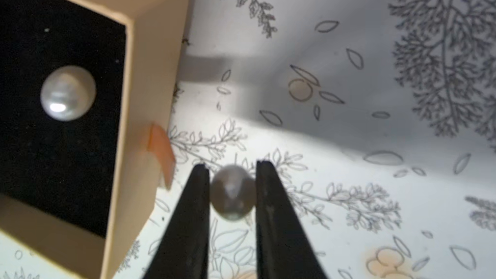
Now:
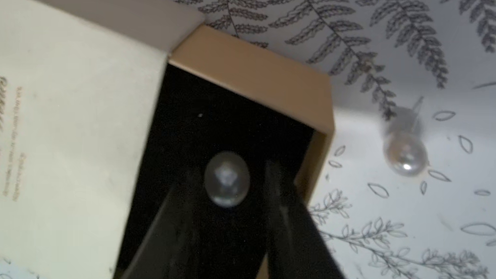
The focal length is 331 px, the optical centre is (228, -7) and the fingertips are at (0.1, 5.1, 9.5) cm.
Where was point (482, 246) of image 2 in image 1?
[390, 178]
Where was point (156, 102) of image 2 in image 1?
out of view
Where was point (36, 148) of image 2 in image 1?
out of view
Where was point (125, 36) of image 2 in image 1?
out of view
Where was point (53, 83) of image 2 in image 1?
out of view
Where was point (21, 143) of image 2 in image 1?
out of view
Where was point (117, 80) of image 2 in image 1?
out of view
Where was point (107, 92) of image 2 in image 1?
out of view
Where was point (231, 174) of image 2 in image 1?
[67, 86]
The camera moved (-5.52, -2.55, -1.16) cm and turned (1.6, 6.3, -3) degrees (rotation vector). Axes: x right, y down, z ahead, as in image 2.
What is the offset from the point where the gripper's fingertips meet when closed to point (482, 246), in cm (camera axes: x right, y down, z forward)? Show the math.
Match in image 1: (390, 178)
Lens distortion: small
With the camera's turn undone = (390, 178) rotated by (-1.6, -6.3, 3) degrees = (340, 189)
Shift in x = 340 - 482 = -142 px
Pixels from centre = 340 - 228 = 112 px
Depth = (focal length · move right - pixels from centre · move ahead) / shift = (331 · (-5.52) - 112 · (-1.16)) / (-142) = (-1827.12 - (-129.92)) / (-142) = -1697.2 / (-142) = 12.0 cm
Right of the camera ≈ 9.3 cm
Down from the camera ≈ 8.6 cm
From the fingertips = (right, down, depth) - fingertips = (9.3, 8.6, 12.0) - (0.1, 5.1, 9.5) = (9.2, 3.5, 2.5) cm
Is that point where the fingertips would close? no
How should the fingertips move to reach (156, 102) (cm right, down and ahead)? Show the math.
Match in image 1: out of view, so can't triangulate
Depth ≈ 9.1 cm
Right of the camera ≈ -2.0 cm
Down from the camera ≈ 2.8 cm
From the fingertips = (right, down, depth) - fingertips = (-2.0, 2.8, 9.1) - (0.1, 5.1, 9.5) = (-2.1, -2.3, -0.4) cm
Is that point where the fingertips would close? no
